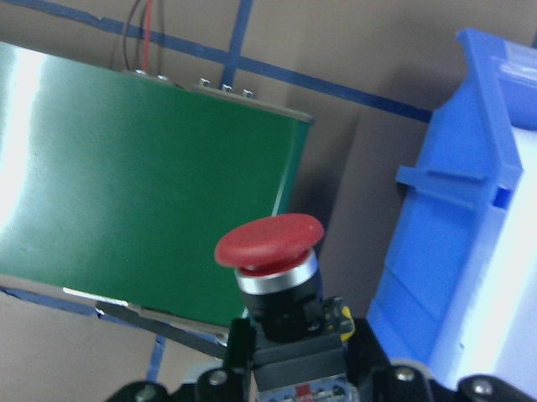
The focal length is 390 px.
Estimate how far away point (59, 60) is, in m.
0.23
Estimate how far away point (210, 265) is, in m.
0.26
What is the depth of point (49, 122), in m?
0.24
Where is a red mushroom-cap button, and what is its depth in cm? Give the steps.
Pixel: (277, 240)
Endpoints: (214, 256), (323, 234)
Apparent size = sqrt((323 - 214)**2 + (256 - 234)**2) = 111 px
Physical size ~ 4.1 cm
Depth = focal length * physical size / apparent size = 390 * 4.1 / 111 = 14.4 cm
